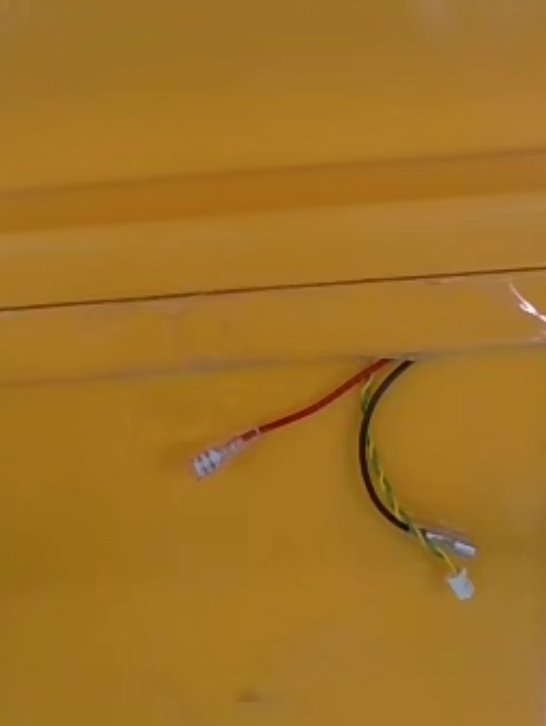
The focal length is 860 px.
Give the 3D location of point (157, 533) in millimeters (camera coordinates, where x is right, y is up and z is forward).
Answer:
(-35, -52, 255)

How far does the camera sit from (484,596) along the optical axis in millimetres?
268

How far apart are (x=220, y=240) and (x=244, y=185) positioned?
5.5cm

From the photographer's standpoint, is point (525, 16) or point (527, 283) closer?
point (527, 283)

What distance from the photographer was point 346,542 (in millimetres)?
260

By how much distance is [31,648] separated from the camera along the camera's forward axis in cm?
26.3

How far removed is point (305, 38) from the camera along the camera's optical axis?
0.224 metres

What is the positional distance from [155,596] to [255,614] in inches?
1.25

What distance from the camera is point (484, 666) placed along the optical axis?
0.901 ft

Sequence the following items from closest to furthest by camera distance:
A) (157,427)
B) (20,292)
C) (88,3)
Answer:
(20,292)
(88,3)
(157,427)

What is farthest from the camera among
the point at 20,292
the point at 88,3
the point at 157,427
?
the point at 157,427

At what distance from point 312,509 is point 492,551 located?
0.187 ft

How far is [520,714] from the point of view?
280 mm

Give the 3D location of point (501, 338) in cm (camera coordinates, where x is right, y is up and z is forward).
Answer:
(4.6, 0.5, 18.0)

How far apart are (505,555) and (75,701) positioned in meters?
0.144

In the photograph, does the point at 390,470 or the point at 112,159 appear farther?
the point at 390,470

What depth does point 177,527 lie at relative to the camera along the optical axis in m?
0.255

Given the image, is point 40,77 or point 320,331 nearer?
point 320,331

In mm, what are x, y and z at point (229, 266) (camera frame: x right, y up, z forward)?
(-9, 19, 173)

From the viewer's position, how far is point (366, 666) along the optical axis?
0.271 metres

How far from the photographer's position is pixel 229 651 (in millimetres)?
267

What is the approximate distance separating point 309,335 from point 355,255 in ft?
0.060

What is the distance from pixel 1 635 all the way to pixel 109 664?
36 mm
